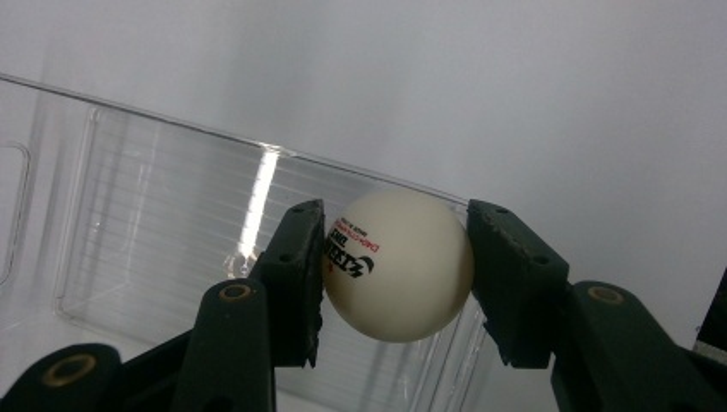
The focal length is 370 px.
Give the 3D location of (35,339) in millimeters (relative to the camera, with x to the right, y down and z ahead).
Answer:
(-236, 96, 266)

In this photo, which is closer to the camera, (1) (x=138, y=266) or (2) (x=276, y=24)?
(2) (x=276, y=24)

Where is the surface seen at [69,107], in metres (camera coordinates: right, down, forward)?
(-0.195, -0.065, 0.245)

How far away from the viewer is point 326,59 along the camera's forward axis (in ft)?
0.725

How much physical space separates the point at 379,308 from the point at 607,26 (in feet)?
0.710

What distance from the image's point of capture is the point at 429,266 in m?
0.076

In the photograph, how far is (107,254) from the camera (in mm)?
252

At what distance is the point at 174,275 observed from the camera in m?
0.247

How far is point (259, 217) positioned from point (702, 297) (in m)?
0.263

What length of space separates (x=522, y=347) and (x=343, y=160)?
172 millimetres

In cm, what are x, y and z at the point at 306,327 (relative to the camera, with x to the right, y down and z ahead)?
(-1.0, 2.2, 6.8)

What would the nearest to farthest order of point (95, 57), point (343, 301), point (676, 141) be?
point (343, 301) → point (676, 141) → point (95, 57)

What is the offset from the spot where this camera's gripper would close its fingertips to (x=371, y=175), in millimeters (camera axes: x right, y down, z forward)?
(-5, -24, 112)

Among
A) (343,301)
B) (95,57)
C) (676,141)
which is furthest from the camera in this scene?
(95,57)

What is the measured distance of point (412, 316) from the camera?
7.6cm

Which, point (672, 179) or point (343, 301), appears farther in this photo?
point (672, 179)

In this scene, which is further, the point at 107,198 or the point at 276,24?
the point at 107,198

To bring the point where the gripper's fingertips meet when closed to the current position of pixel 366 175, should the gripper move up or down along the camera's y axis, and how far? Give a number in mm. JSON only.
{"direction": "up", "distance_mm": 24}

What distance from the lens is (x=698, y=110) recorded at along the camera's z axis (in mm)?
199

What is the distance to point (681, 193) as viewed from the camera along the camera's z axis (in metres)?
0.204

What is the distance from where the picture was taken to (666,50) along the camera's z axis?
0.651ft

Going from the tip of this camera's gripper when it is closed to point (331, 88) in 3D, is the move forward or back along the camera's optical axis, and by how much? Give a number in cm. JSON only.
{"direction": "forward", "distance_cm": 11.0}

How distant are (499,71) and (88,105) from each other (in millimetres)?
262

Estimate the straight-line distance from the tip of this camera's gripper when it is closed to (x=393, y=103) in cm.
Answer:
12.6

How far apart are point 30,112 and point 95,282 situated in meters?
0.123

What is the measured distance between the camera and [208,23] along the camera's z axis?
22.8 cm

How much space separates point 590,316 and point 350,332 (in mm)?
196
